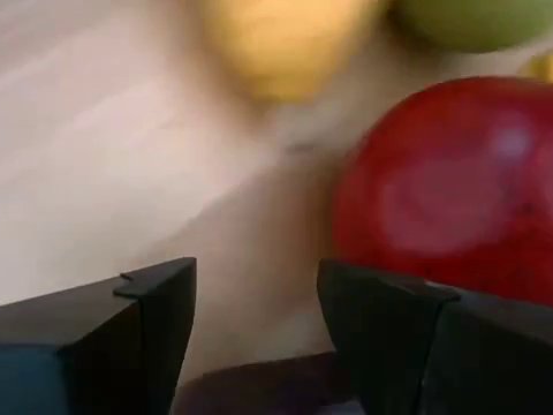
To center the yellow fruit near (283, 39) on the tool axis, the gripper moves 1.0cm to the right and 6.7cm up.
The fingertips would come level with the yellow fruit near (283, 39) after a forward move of 4.1cm.
